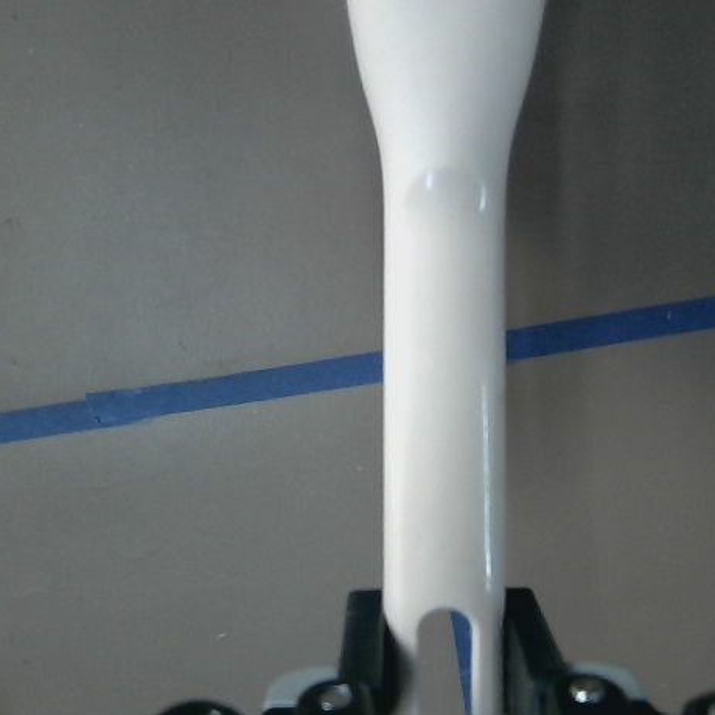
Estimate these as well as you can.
Find the distance between the white brush handle and the camera. Tell me briefly.
Seen from the camera, the white brush handle lies at a depth of 13.1 cm.
